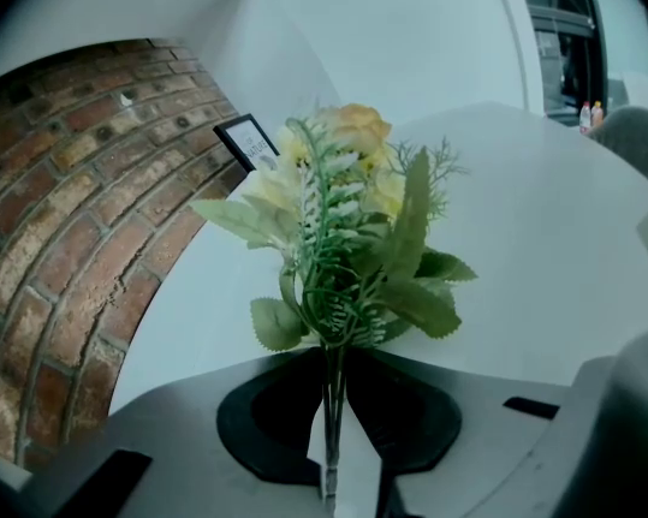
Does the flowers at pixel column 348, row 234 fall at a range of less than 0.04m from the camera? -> no
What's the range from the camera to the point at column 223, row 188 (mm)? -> 381mm
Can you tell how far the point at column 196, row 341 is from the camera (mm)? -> 165mm
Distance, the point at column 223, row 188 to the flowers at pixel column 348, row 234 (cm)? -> 41.2cm
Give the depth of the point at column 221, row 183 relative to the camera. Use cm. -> 37.8cm
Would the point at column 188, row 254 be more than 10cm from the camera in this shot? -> yes
